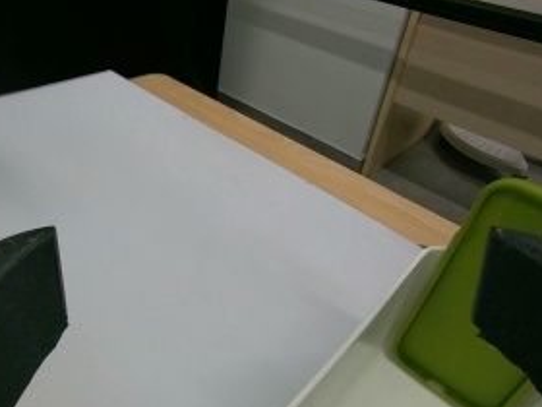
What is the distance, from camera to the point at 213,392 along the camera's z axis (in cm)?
26.9

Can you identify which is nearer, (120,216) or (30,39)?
(120,216)

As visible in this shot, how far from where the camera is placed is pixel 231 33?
5.840 feet

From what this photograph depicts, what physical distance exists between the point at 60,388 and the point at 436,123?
2168 millimetres

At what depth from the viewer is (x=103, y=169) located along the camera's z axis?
45.0cm

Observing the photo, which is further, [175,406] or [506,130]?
[506,130]

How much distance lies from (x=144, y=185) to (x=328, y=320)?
0.774 feet

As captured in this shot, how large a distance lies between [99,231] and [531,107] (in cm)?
131.7

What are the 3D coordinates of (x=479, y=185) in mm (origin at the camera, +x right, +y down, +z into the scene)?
(840, -74, 1801)

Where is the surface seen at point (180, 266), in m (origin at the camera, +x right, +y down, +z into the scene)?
(-0.077, 0.054, 0.353)

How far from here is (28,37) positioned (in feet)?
3.284

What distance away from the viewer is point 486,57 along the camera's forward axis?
1303mm

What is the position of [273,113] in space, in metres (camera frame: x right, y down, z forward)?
(0.007, -0.387, 1.832)

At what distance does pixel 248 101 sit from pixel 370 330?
173.7 cm

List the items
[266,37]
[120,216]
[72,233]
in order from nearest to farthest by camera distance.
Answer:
1. [72,233]
2. [120,216]
3. [266,37]

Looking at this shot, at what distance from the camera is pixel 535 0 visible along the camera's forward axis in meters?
1.145

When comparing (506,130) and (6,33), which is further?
(506,130)

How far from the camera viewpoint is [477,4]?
960mm

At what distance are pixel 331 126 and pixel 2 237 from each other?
1457mm

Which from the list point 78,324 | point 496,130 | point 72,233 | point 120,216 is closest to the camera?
point 78,324

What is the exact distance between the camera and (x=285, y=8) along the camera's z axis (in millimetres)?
1584

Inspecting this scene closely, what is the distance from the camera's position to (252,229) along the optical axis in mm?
406

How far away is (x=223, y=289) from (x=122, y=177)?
18.7cm
